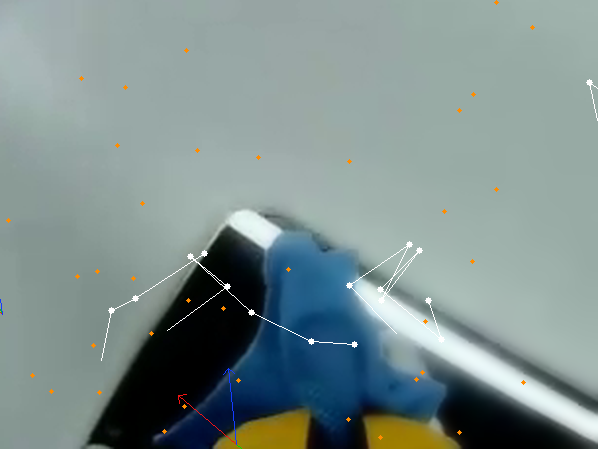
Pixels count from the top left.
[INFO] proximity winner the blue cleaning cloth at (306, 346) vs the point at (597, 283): the blue cleaning cloth at (306, 346)
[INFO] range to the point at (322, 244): 15 cm
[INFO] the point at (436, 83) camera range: 17 cm
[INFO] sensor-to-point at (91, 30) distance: 22 cm
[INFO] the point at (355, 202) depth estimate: 16 cm
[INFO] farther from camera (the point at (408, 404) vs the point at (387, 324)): the point at (387, 324)
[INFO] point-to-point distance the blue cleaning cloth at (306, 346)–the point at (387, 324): 4 cm
